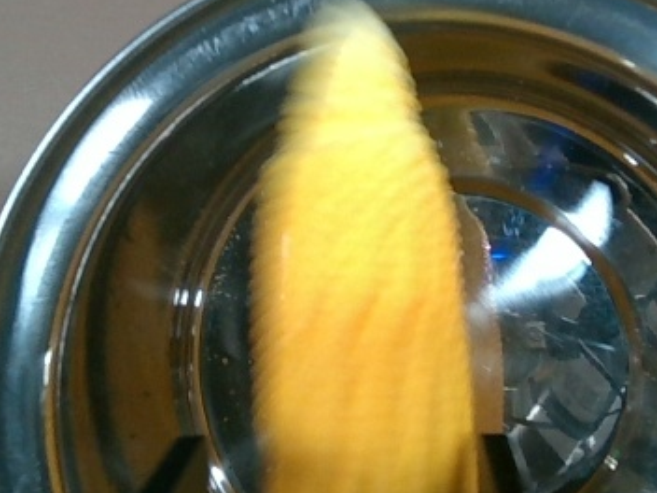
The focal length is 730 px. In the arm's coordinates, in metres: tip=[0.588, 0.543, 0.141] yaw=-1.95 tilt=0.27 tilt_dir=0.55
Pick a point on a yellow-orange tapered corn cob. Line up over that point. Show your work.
Yellow-orange tapered corn cob: pixel (349, 366)
Going straight down, the gripper lands at: (345, 463)
Error right in the image: about 0.001 m
Error up in the image: about 0.022 m
Image right, in the arm's axes = (cos(yaw), sin(yaw)) = (cos(-1.95), sin(-1.95)) = (-0.370, -0.929)
Image up, in the arm's axes = (-sin(yaw), cos(yaw)) = (0.929, -0.370)
Move = error right * image right + error up * image up = 0.001 * (-0.370, -0.929) + 0.022 * (0.929, -0.370) = (0.020, -0.009) m
Target = tip + move = (0.588, 0.543) + (0.020, -0.009) = (0.608, 0.534) m
Length of the move = sqrt(0.020^2 + (-0.009)^2) = 0.022 m
Lined up to begin with (within 0.02 m)? 0.022 >= 0.02, so no
